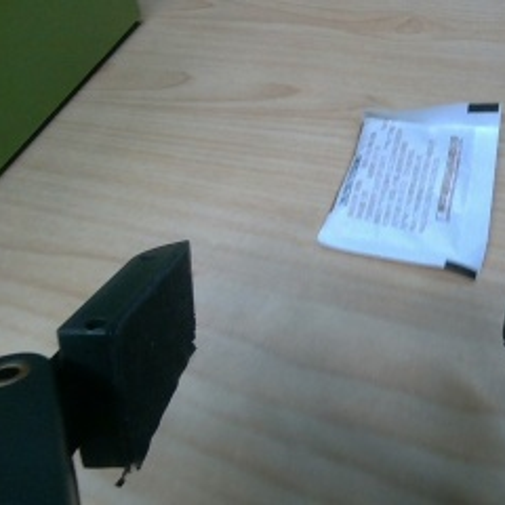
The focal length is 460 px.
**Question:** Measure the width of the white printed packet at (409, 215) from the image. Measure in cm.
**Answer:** 5 cm

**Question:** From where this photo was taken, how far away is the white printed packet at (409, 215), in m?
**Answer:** 0.14 m

